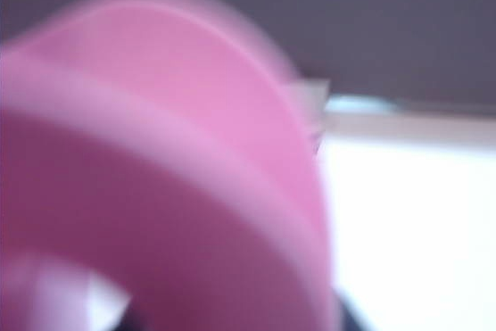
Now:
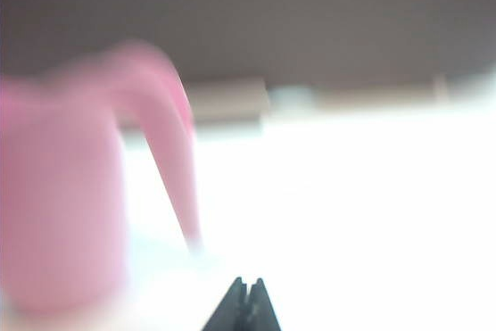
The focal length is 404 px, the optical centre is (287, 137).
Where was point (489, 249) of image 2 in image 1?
out of view
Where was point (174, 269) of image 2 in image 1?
out of view
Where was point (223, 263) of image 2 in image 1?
out of view
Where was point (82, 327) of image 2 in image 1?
out of view
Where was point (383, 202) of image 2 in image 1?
out of view
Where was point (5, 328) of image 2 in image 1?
out of view
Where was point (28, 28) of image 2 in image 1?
out of view
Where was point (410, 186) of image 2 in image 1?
out of view
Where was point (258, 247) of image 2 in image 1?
out of view
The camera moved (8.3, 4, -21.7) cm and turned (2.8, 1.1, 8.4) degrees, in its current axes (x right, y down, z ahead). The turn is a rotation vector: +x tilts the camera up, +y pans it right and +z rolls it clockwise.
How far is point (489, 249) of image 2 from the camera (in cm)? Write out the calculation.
Same point in image 1: out of view, so can't triangulate
Estimated depth ≈ 34.5 cm
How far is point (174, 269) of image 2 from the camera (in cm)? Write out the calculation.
Same point in image 1: out of view, so can't triangulate
Estimated depth ≈ 36.9 cm
